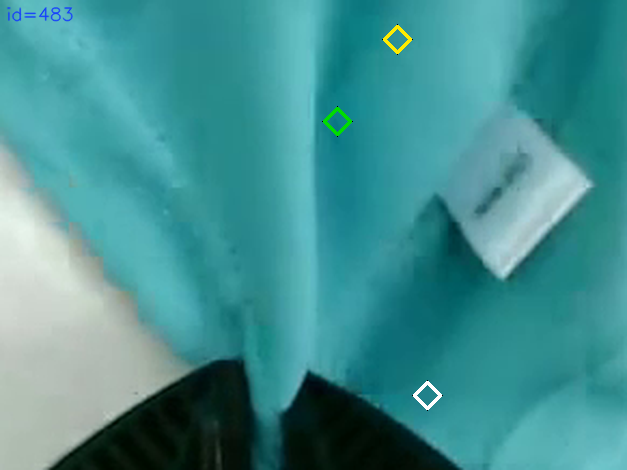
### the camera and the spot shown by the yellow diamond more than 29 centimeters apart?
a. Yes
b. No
b

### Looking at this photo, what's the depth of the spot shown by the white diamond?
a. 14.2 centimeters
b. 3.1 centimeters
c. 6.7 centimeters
a

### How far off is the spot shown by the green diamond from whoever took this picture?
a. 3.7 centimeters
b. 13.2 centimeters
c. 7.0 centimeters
b

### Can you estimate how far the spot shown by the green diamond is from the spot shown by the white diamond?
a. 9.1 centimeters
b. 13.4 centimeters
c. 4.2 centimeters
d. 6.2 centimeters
c

